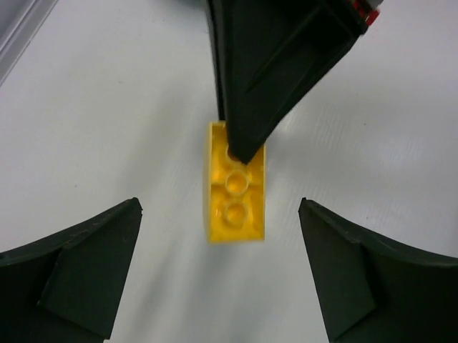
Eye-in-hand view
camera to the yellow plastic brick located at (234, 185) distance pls 0.148 m
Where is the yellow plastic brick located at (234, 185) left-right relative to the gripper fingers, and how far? 0.008 m to the right
